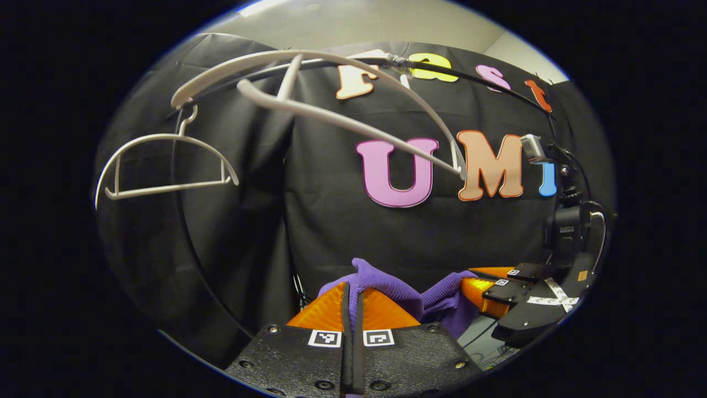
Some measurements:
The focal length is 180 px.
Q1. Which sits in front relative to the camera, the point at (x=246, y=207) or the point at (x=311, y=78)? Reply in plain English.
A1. Looking at the point at (x=246, y=207) and the point at (x=311, y=78), the camera sits closer to the point at (x=246, y=207).

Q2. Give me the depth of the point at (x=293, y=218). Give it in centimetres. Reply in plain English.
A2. In camera coordinates, the point at (x=293, y=218) has a depth of 76.4 cm.

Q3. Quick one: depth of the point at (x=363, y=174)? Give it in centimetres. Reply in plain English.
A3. From the viewpoint of this photo, the point at (x=363, y=174) is 66.1 cm away.

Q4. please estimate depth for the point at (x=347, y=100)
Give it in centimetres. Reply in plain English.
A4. The camera sees the point at (x=347, y=100) at a depth of 63.6 cm.

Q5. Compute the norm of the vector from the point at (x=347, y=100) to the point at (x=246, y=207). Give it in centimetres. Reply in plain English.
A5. The point at (x=347, y=100) and the point at (x=246, y=207) are 62.3 cm apart.

